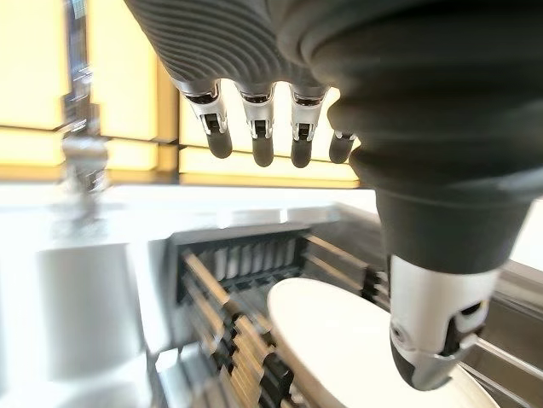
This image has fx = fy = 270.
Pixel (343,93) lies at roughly 0.07 m from the camera.
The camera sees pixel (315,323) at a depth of 0.28 m.
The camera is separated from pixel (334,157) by 0.17 m.
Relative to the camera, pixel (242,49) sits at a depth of 0.08 m.
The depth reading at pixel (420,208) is 0.06 m.
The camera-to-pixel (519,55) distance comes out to 0.04 m.
